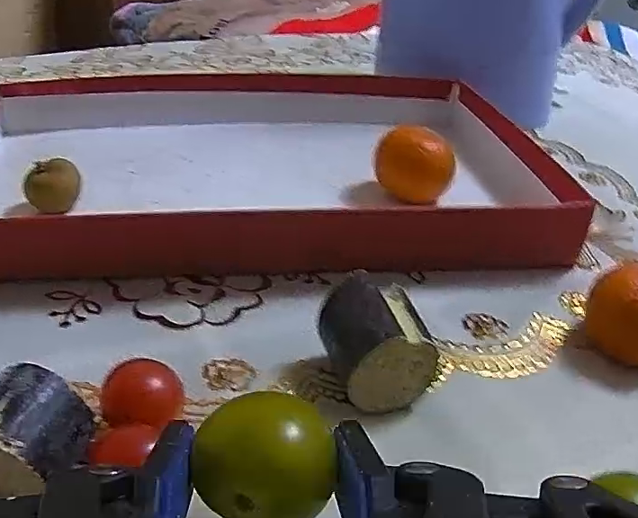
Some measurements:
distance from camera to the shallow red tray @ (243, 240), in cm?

about 27.5 centimetres

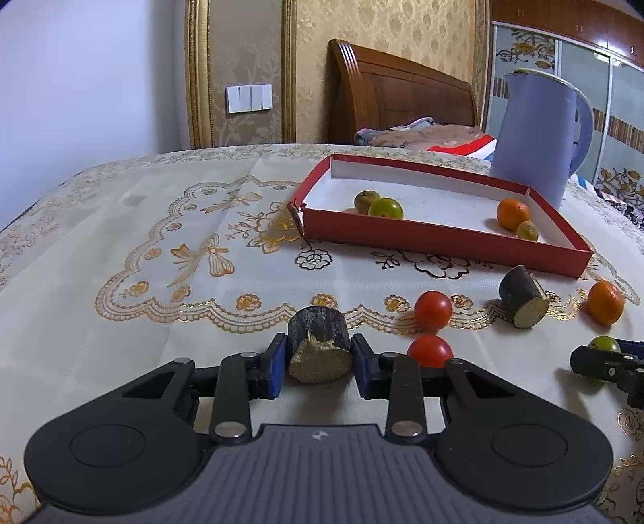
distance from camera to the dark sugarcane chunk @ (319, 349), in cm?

about 13.5 centimetres

